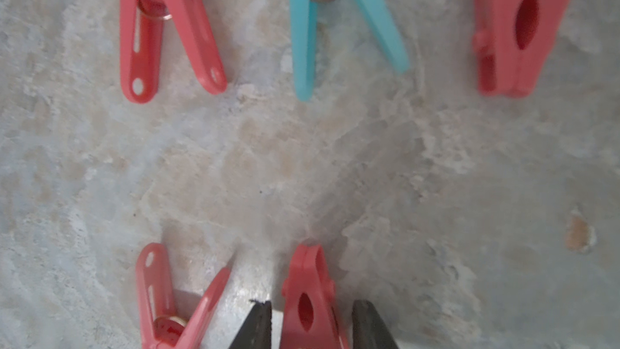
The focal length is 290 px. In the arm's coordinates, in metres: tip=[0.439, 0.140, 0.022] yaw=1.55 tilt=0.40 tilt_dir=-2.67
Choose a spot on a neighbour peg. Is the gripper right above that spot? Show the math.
Neighbour peg: at (174, 318)
Spot straight below the gripper: (313, 313)
Gap right in the picture ≈ -0.052 m
Gap up in the picture ≈ -0.008 m
Picture right, in the arm's axes = (cos(yaw), sin(yaw)) = (cos(1.55), sin(1.55)) = (0.021, 1.000)
Picture up, in the arm's axes = (-sin(yaw), cos(yaw)) = (-1.000, 0.021)
Move = gap right · picture right + gap up · picture up = -0.052 · (0.021, 1.000) + (-0.008) · (-1.000, 0.021) = (0.007, -0.052) m
Goal = tip + move = (0.439, 0.140) + (0.007, -0.052) = (0.446, 0.088) m
Distance to move = √(0.007² + (-0.052)²) = 0.052 m
Lined up (within 0.02 m)? 0.052 ≥ 0.02, so no
